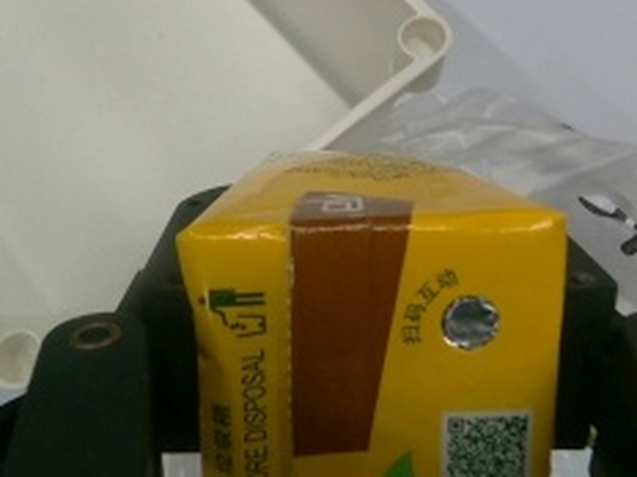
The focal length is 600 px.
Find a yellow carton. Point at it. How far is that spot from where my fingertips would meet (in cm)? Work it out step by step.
Where the fingertips would meet: at (364, 250), depth ≈ 11.2 cm
Yellow carton: at (372, 267), depth ≈ 6.8 cm
Ahead = object depth − fingertip depth = 6.8 − 11.2 = -4.4 cm
Right of the fingertips ≈ -0.3 cm
Down from the fingertips ≈ -0.1 cm
Distance = √(ahead² + right² + down²) = √((-4.4)² + (-0.3)² + (-0.1)²) = 4.4 cm
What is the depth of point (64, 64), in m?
0.309
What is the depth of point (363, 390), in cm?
7.1
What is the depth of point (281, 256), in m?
0.068
